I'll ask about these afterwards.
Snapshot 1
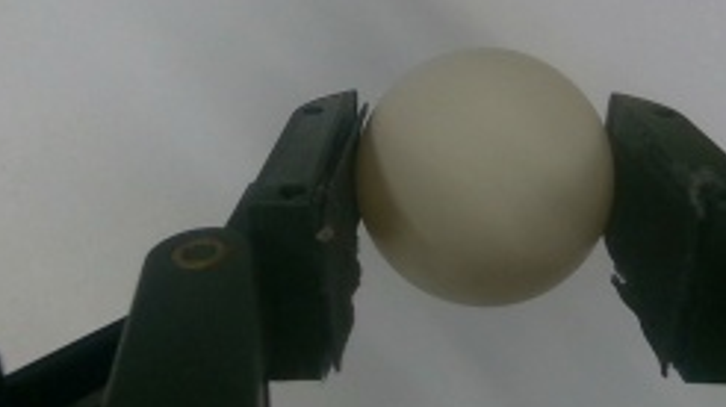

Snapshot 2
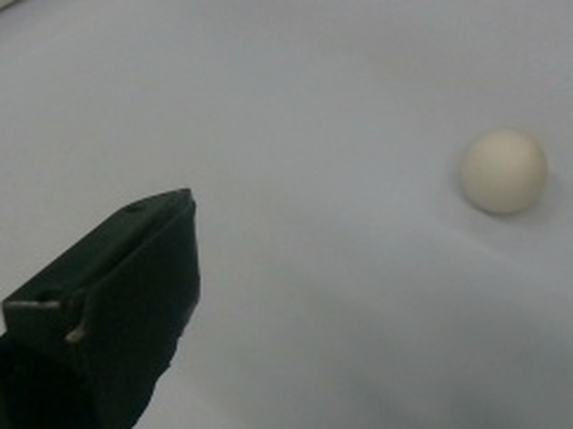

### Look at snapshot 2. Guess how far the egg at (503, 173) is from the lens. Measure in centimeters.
Looks like 22.7 cm.

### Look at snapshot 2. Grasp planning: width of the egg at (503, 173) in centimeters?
It measures about 4.0 cm.

